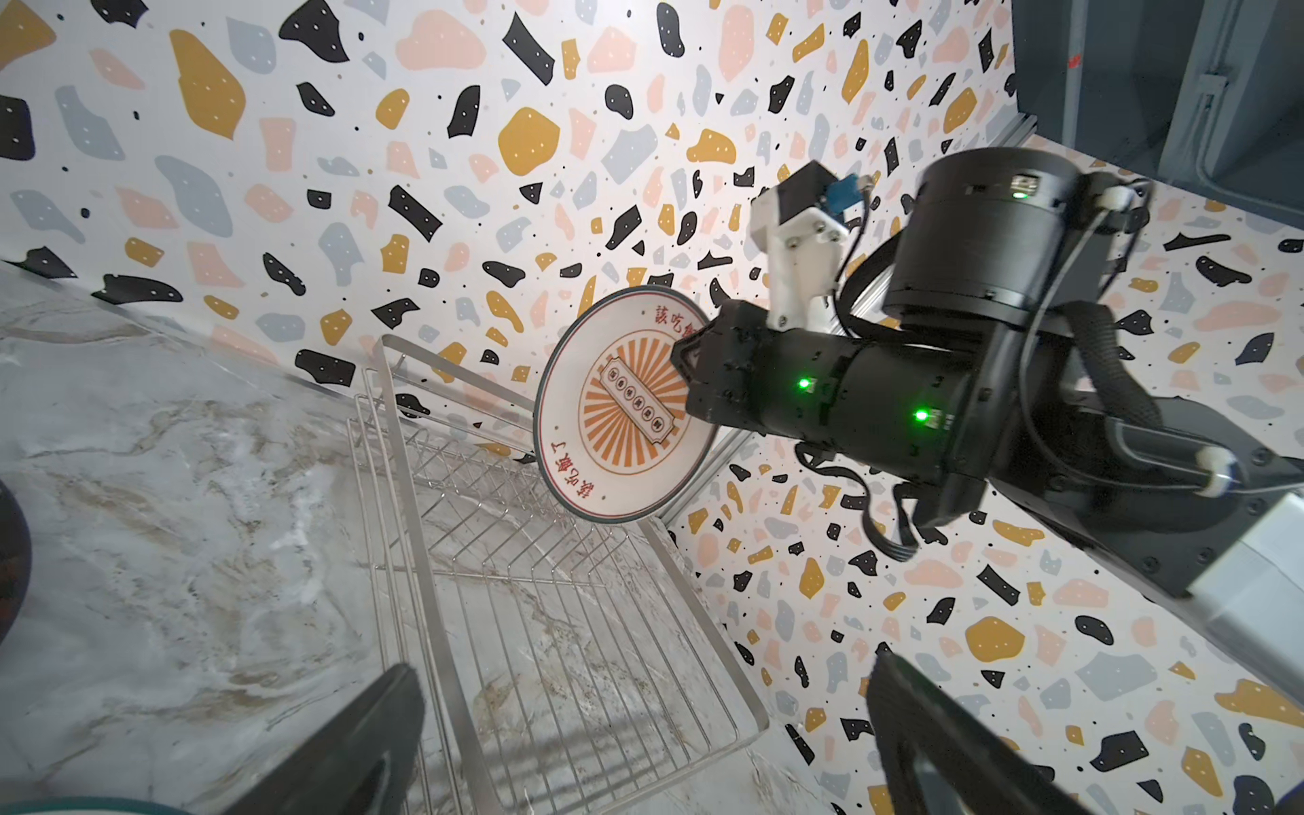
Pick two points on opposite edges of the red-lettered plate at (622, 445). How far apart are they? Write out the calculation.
Real span ≈ 16.3 cm
Opposite edges: (613, 294), (633, 519)
Span in pixels = √((633 - 613)² + (519 - 294)²) = 226 px
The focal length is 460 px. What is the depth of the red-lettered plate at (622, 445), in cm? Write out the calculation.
Distance = focal length · real span / span in pixels = 460 · 16.3 / 226 = 33.2 cm
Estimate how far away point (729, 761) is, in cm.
51.1
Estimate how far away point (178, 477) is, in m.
0.310
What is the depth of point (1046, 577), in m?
0.599
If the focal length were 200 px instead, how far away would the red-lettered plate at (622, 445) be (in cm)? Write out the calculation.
Distance = focal length · real span / span in pixels = 200 · 16.3 / 226 = 14.4 cm
